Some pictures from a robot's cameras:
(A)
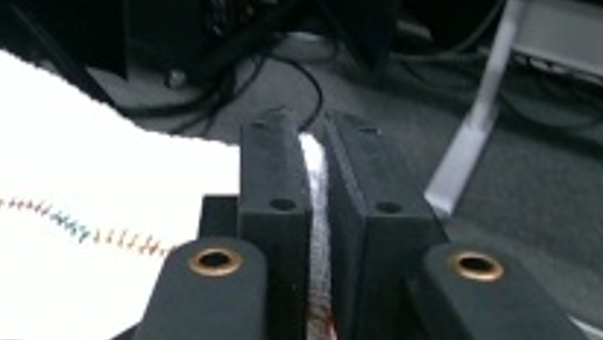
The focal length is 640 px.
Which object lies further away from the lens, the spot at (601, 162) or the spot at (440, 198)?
the spot at (601, 162)
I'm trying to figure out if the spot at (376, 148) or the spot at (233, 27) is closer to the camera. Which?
the spot at (376, 148)
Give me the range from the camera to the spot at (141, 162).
approximately 129 millimetres
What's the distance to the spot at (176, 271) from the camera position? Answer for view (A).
approximately 69 millimetres
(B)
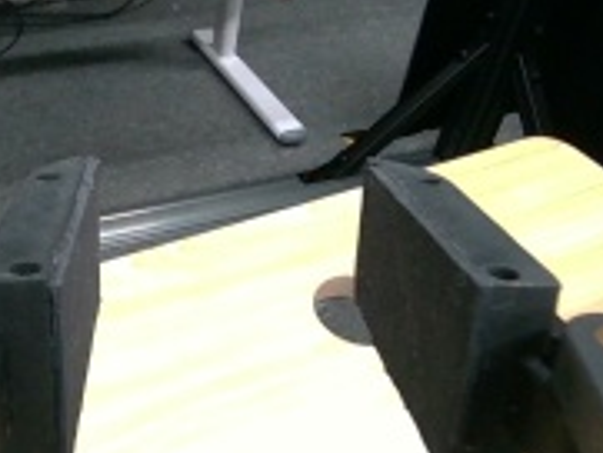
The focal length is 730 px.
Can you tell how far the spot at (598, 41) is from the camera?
approximately 1389 millimetres
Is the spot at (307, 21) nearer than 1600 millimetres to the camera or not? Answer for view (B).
no
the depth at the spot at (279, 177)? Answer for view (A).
approximately 87 millimetres
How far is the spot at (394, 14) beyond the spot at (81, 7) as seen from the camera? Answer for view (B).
approximately 325 millimetres
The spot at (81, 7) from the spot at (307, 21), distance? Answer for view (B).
approximately 649 millimetres
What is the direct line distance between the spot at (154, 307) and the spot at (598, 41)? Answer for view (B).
approximately 1226 millimetres
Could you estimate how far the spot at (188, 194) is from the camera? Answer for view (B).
approximately 1407 millimetres
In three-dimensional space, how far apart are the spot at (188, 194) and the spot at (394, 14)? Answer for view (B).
approximately 1118 millimetres
